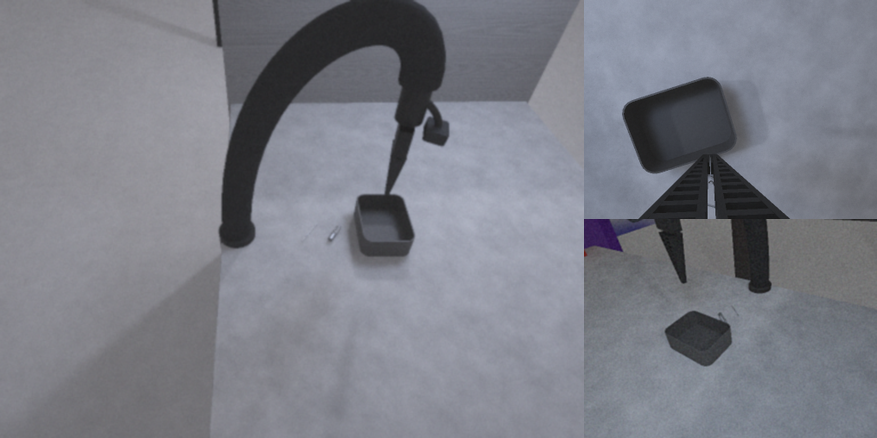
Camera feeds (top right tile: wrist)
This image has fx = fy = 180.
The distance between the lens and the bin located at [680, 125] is 12.4 inches.
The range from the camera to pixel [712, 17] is 12.5 inches.
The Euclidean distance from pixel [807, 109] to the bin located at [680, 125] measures 9.5 inches.
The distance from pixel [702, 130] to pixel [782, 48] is 8.2 inches.
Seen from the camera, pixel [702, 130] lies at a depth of 12.7 inches.
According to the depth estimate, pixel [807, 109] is 13.7 inches from the camera.
